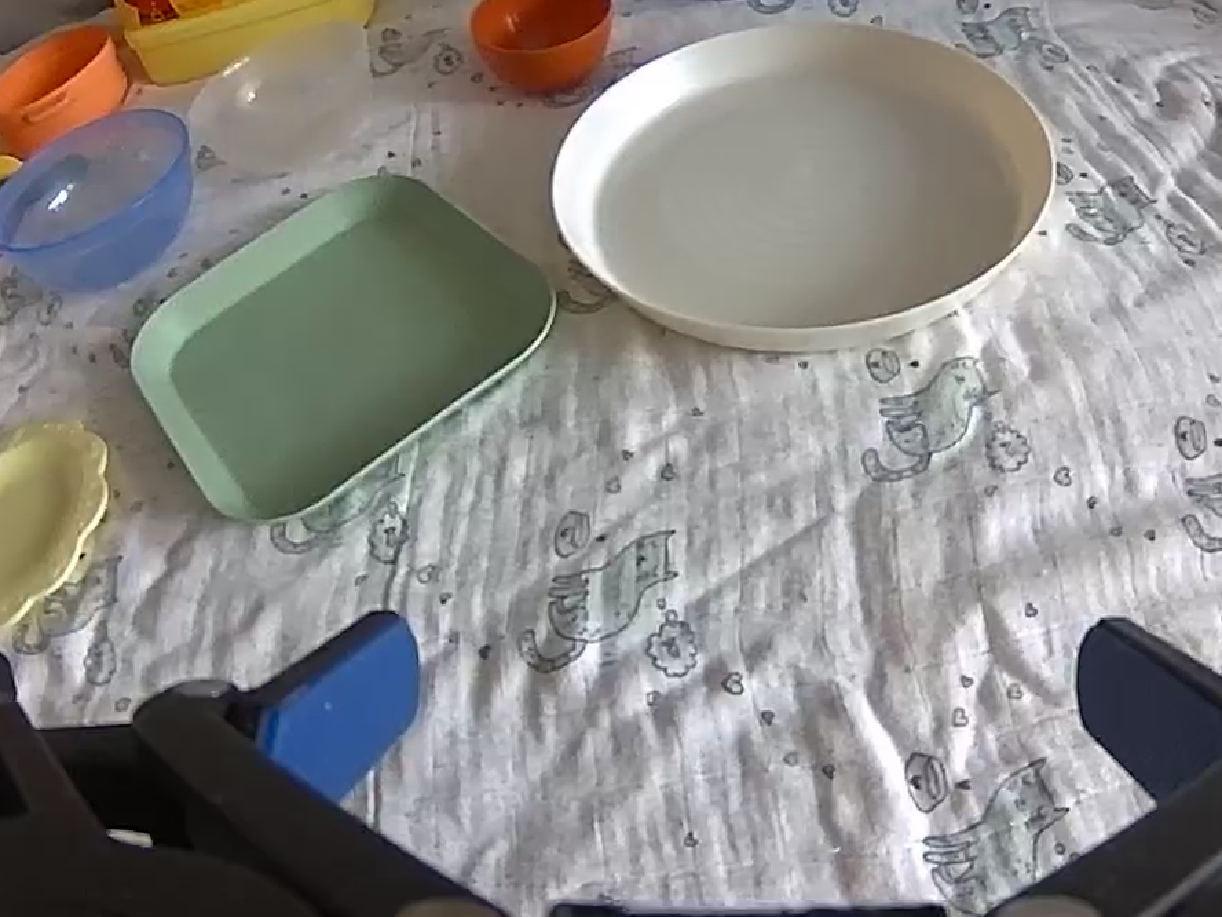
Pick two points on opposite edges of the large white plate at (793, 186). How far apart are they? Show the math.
True span ≈ 18.6 cm
Edges: (552, 187), (1052, 187)
Span in the image = 1052 - 552 = 500 px
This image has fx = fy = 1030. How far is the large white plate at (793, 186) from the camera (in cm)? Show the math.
Distance = focal length × true span / span in the image = 1030 × 18.6 / 500 = 38.3 cm
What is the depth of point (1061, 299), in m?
0.338
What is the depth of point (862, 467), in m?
0.302
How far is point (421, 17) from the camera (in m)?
0.501
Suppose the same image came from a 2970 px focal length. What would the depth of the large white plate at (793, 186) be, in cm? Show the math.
Distance = focal length × true span / span in the image = 2970 × 18.6 / 500 = 110.5 cm
